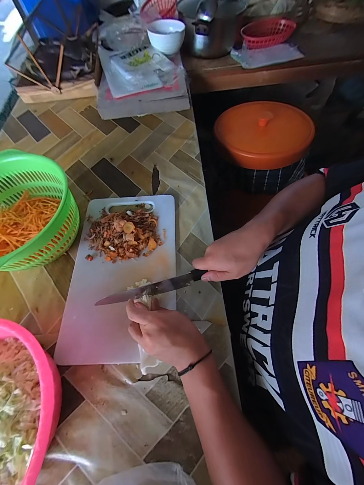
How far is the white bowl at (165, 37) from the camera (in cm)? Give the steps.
Edges: (147, 32), (185, 32)
Real span ≈ 13.3 cm
Apparent span = 185 - 147 = 38 px
Focal length ≈ 190 px
Depth = focal length * real span / apparent span = 190 * 13.3 / 38 = 66.5 cm
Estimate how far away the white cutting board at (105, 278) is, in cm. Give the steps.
Edges: (142, 196), (103, 364)
Real span ≈ 33.9 cm
Apparent span = sqrt((142 - 103)^2 + (364 - 196)^2) = 172 px
Depth = focal length * real span / apparent span = 190 * 33.9 / 172 = 37.4 cm
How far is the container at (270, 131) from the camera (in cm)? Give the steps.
Edges: (213, 131), (315, 131)
Real span ≈ 35.3 cm
Apparent span = 315 - 213 = 102 px
Depth = focal length * real span / apparent span = 190 * 35.3 / 102 = 65.8 cm
